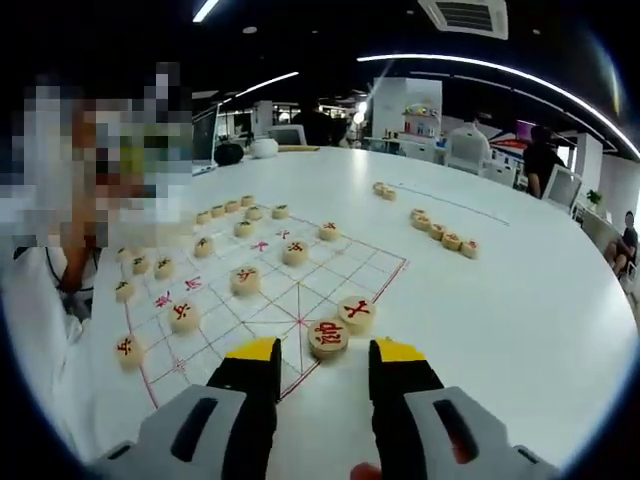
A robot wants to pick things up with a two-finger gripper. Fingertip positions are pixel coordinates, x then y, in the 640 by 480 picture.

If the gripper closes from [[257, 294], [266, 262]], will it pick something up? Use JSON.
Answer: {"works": false, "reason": "slips"}

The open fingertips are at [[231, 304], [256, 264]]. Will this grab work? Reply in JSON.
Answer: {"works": true}

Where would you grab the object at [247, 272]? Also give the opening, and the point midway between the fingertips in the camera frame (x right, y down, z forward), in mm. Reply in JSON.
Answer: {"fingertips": [[221, 290], [271, 276]], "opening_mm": 49, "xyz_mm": [-69, 37, 177]}

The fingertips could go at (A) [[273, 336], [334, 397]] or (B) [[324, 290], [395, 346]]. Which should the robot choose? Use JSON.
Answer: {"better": "B", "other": "misses"}

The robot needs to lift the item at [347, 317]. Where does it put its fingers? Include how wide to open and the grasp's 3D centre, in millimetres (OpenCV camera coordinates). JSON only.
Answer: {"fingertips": [[317, 310], [370, 348]], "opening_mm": 49, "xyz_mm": [13, 61, 138]}

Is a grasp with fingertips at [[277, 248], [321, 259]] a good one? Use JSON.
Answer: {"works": true}

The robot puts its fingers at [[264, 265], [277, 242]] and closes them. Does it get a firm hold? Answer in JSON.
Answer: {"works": false, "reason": "misses"}

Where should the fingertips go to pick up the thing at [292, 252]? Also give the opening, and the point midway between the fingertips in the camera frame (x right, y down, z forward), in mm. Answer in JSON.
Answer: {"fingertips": [[273, 257], [318, 253]], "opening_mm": 47, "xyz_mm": [-29, 15, 214]}

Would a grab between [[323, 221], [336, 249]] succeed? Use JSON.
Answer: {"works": true}

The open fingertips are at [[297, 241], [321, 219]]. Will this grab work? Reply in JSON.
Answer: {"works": false, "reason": "misses"}

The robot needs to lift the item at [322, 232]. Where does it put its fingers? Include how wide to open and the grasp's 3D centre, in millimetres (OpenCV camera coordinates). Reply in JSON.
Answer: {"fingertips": [[310, 234], [347, 234]], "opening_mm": 45, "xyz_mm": [6, -9, 253]}

